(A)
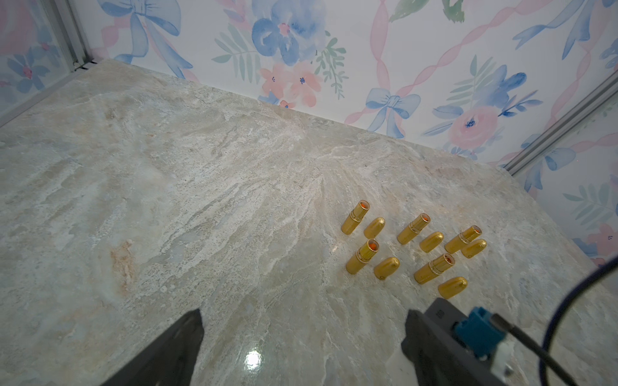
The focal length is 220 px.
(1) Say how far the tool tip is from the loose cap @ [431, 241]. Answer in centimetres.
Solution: roughly 33.0 cm
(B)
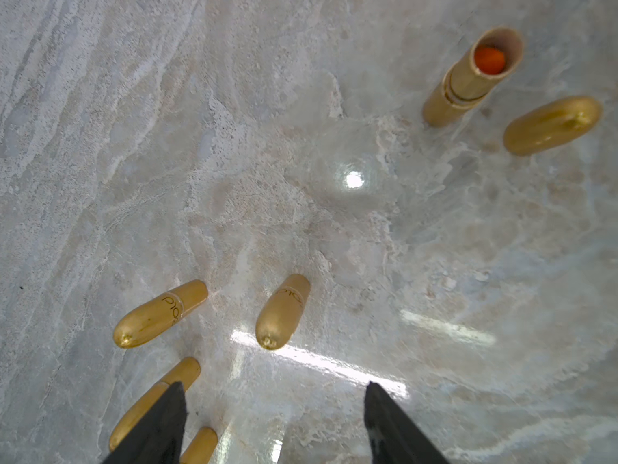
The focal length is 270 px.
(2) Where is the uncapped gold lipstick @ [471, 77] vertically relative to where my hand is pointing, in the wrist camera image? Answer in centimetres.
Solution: up 9.4 cm
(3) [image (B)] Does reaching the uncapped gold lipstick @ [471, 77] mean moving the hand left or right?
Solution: right
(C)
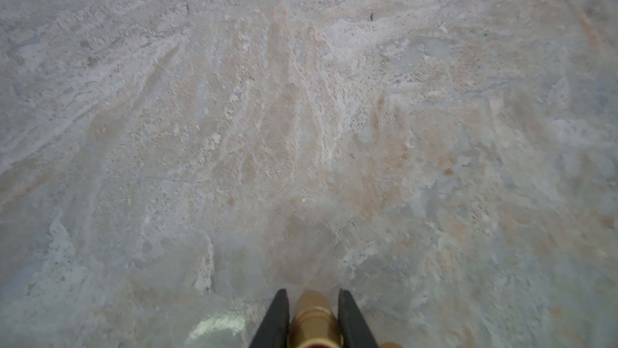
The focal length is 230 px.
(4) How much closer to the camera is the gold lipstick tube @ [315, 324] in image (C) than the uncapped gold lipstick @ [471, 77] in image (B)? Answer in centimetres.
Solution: 3.0 cm
